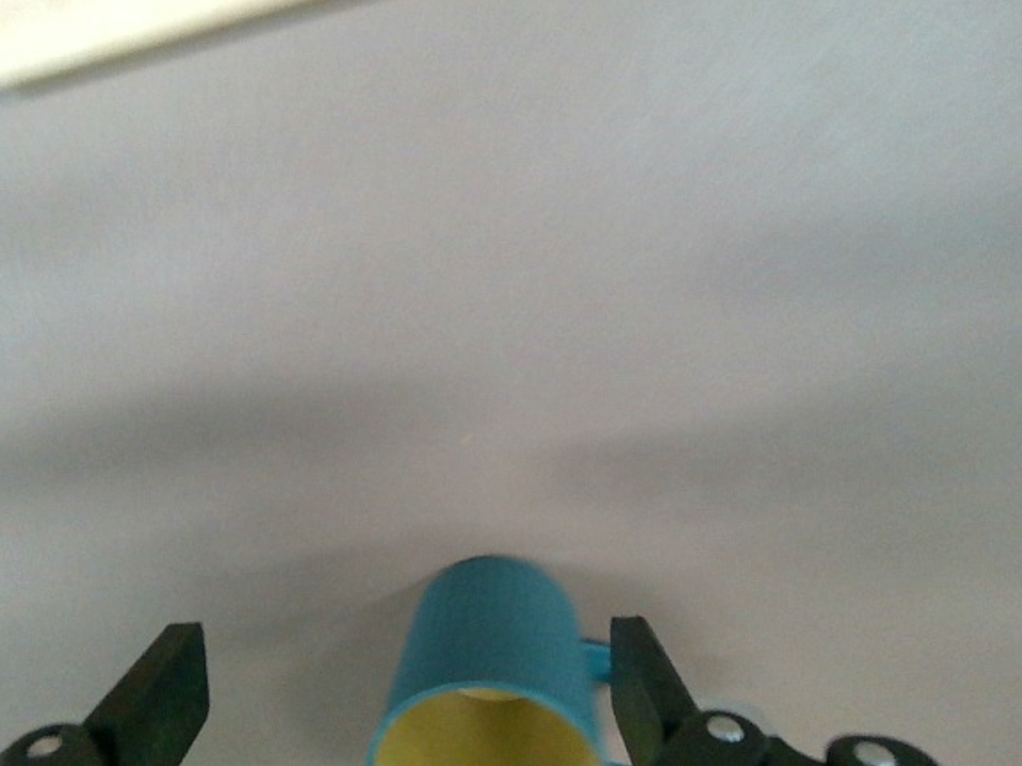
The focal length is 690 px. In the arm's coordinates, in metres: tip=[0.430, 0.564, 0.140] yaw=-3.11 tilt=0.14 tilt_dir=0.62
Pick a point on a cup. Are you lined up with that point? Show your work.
Cup: at (492, 704)
Spot straight below the gripper: (467, 457)
Gap right in the picture: about 0.012 m
Gap up in the picture: about -0.109 m
Picture right, in the arm's axes = (cos(yaw), sin(yaw)) = (cos(-3.11), sin(-3.11)) = (-1.000, -0.032)
Picture up, in the arm's axes = (-sin(yaw), cos(yaw)) = (0.032, -1.000)
Move = gap right * picture right + gap up * picture up = 0.012 * (-1.000, -0.032) + (-0.109) * (0.032, -1.000) = (-0.015, 0.109) m
New position = tip + move = (0.430, 0.564) + (-0.015, 0.109) = (0.415, 0.673) m
Length of the move = sqrt((-0.015)^2 + 0.109^2) = 0.110 m
Lined up (within 0.02 m)? 0.110 >= 0.02, so no
